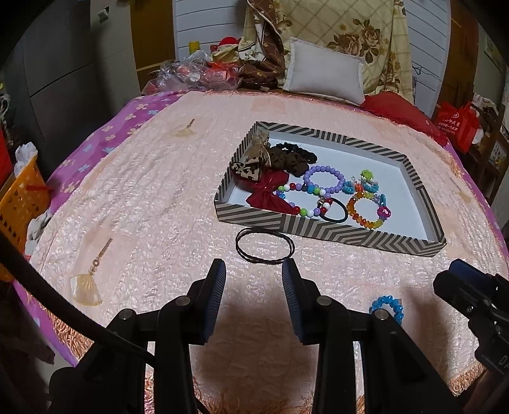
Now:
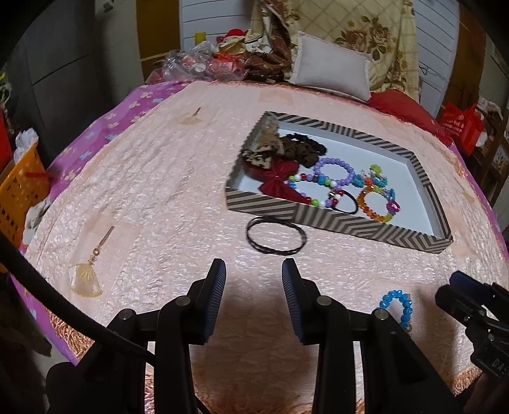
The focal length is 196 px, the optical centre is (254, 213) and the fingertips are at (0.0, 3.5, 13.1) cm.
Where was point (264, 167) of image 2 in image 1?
[252, 179]
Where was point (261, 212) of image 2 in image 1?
[250, 223]
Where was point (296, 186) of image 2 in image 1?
[285, 196]
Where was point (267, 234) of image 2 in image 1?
[256, 244]
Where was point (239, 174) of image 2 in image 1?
[228, 186]
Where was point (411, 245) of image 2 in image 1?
[402, 249]
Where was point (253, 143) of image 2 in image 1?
[242, 155]
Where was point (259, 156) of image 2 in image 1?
[248, 168]
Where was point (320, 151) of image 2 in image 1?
[310, 159]
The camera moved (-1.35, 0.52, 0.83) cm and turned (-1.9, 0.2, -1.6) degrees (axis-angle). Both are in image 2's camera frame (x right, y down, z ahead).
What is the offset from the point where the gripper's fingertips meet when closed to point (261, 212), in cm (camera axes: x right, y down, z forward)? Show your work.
Match in image 1: (250, 223)
Lens distortion: small
Corrected for the turn = (250, 223) rotated by (1.9, -0.2, 1.6) degrees = (249, 216)
Shift in x = 249 - 261 = -12 px
Pixels from centre = 249 - 254 = -5 px
Depth = (focal length * move right - pixels from centre * move ahead) / shift = (196 * (-1.35) - (-5) * 0.83) / (-12) = (-264.6 - (-4.15)) / (-12) = -260.45 / (-12) = 21.7 cm
Right of the camera = (x - centre x) * depth / focal length = (261 - 254) * 21.7 / 196 = 0.8 cm
Down from the camera = (y - centre y) * depth / focal length = (212 - 213) * 21.7 / 196 = -0.1 cm
From the fingertips = (right, down, depth) - fingertips = (0.8, -0.1, 21.7) - (0.0, 3.5, 13.1) = (0.8, -3.6, 8.6) cm
Between the fingers? no
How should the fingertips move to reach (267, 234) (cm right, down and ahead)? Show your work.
Match in image 1: (256, 244)
Lens distortion: small
Corrected for the turn = (256, 244) rotated by (1.9, -0.2, 1.6) degrees = (255, 237)
Shift in x = 255 - 267 = -12 px
Pixels from centre = 255 - 254 = 1 px
Depth = (focal length * move right - pixels from centre * move ahead) / shift = (196 * (-1.35) - 1 * 0.83) / (-12) = (-264.6 - 0.83) / (-12) = -265.43 / (-12) = 22.1 cm
Right of the camera = (x - centre x) * depth / focal length = (267 - 254) * 22.1 / 196 = 1.5 cm
Down from the camera = (y - centre y) * depth / focal length = (234 - 213) * 22.1 / 196 = 2.4 cm
From the fingertips = (right, down, depth) - fingertips = (1.5, 2.4, 22.1) - (0.0, 3.5, 13.1) = (1.5, -1.1, 9.0) cm
Between the fingers? no
